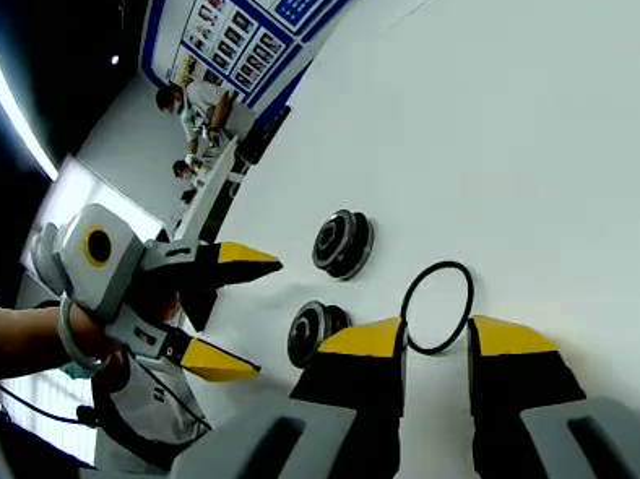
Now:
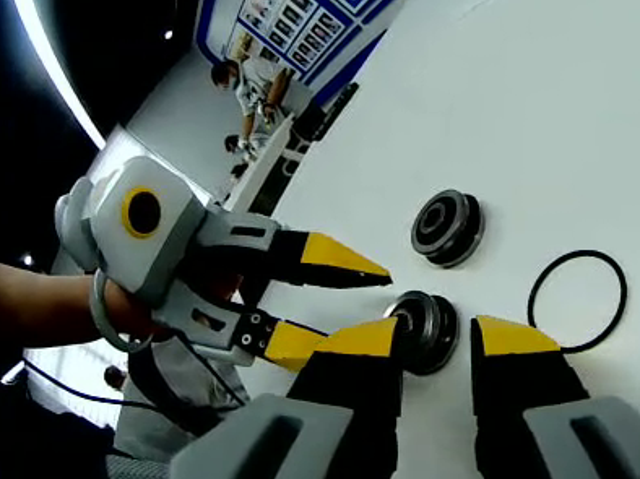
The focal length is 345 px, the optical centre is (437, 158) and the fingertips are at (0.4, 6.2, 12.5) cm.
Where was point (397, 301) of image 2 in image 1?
[300, 310]
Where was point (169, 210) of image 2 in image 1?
[117, 244]
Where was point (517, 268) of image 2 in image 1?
[398, 279]
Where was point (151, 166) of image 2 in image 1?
[102, 211]
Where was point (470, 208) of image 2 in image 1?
[357, 225]
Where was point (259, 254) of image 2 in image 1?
[188, 265]
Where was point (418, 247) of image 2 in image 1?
[317, 262]
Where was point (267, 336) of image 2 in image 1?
[183, 349]
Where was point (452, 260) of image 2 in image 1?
[347, 272]
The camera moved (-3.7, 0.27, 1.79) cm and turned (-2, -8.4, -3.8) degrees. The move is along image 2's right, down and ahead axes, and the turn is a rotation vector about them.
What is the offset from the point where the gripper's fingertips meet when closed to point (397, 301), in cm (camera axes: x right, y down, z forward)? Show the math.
Match in image 1: (300, 310)
Lens distortion: too large to triangulate
Depth ≈ 17.0 cm
Right of the camera ≈ -2.1 cm
Down from the camera ≈ 7.5 cm
Offset = (right, down, depth) - fingertips = (-2.1, 7.5, 17.0) - (0.4, 6.2, 12.5) = (-2.5, 1.3, 4.5) cm
Between the fingers? no
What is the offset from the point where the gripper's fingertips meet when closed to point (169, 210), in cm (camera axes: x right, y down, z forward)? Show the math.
Match in image 1: (117, 244)
Lens distortion: too large to triangulate
Depth ≈ 14.8 cm
Right of the camera ≈ -14.9 cm
Down from the camera ≈ 2.9 cm
Offset = (right, down, depth) - fingertips = (-14.9, 2.9, 14.8) - (0.4, 6.2, 12.5) = (-15.3, -3.3, 2.3) cm
Between the fingers? no
